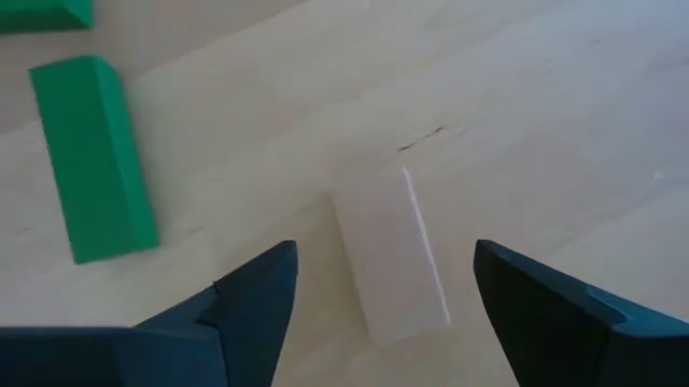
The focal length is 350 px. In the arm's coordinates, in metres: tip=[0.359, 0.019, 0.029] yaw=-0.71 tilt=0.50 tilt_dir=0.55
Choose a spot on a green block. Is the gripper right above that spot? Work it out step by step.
Green block: pixel (78, 85)
Spot straight below the gripper: (355, 252)
Gap right in the image ≈ -0.107 m
Gap up in the image ≈ 0.063 m
Image right, in the arm's axes = (cos(yaw), sin(yaw)) = (cos(-0.71), sin(-0.71)) = (0.758, -0.652)
Image up, in the arm's axes = (-sin(yaw), cos(yaw)) = (0.652, 0.758)
Move = gap right · image right + gap up · image up = -0.107 · (0.758, -0.652) + 0.063 · (0.652, 0.758) = (-0.040, 0.118) m
Goal = tip + move = (0.359, 0.019) + (-0.040, 0.118) = (0.319, 0.137) m
Length of the move = √((-0.040)² + 0.118²) = 0.125 m
Lined up (within 0.02 m)? 0.125 ≥ 0.02, so no
